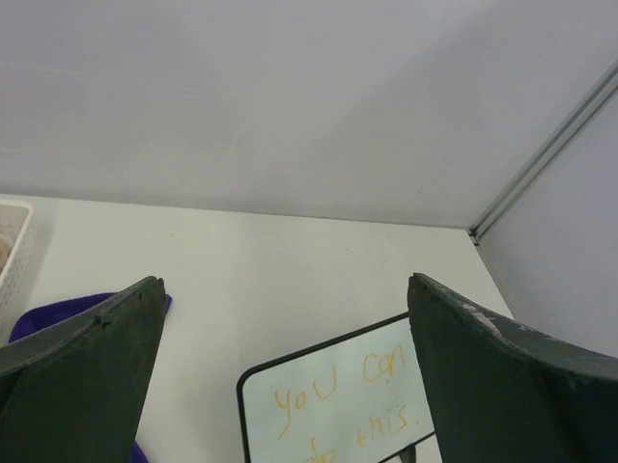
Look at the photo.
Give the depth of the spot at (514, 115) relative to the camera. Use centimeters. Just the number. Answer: 78.1
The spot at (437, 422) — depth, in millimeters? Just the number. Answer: 121
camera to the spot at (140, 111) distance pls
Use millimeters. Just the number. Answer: 623
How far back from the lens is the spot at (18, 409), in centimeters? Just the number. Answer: 6.6
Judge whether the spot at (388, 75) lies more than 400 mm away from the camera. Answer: yes
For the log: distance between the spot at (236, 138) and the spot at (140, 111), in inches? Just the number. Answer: 6.1
